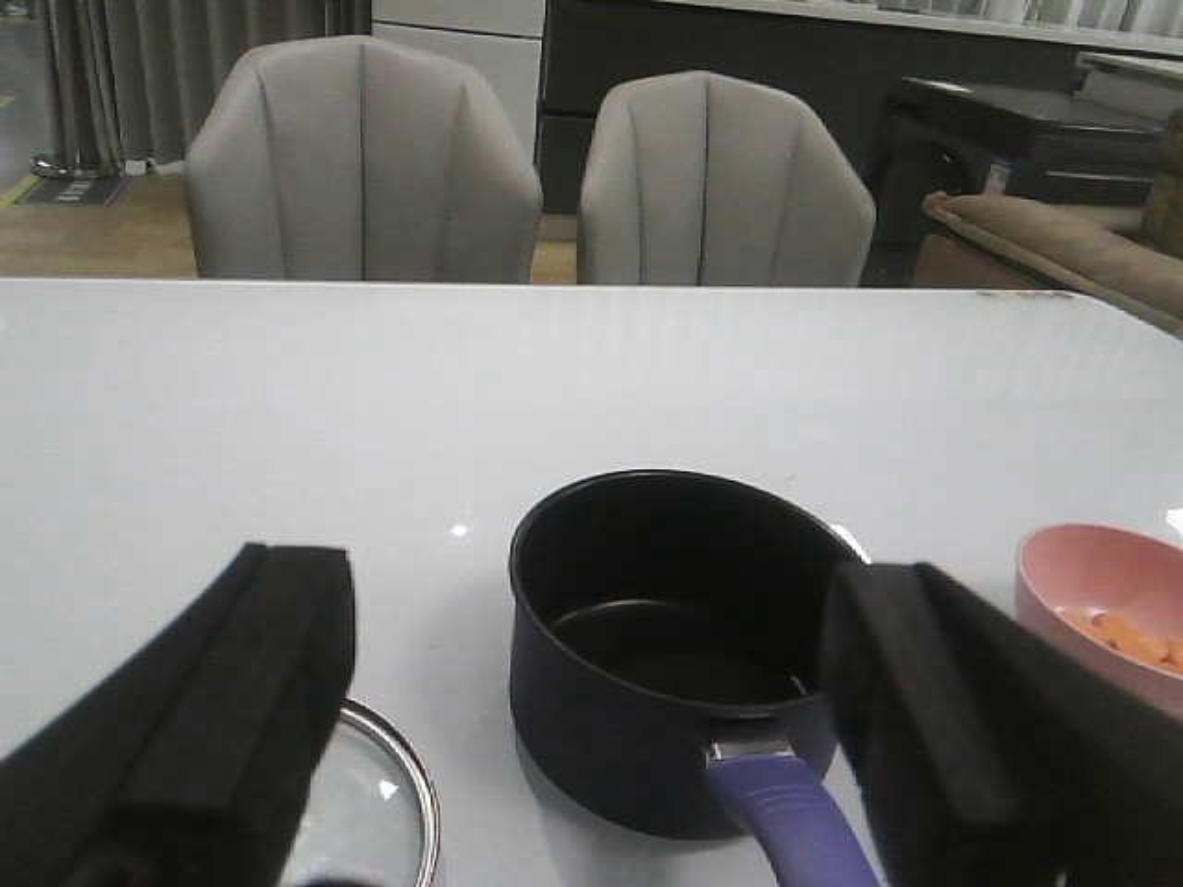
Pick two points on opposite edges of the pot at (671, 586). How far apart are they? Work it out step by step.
Real size ≈ 17.0 cm
Edge pixels: (693, 473), (693, 838)
Size in pixels = 838 - 473 = 365 px
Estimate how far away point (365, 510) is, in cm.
56.9
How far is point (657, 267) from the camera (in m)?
1.431
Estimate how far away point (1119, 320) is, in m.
1.053
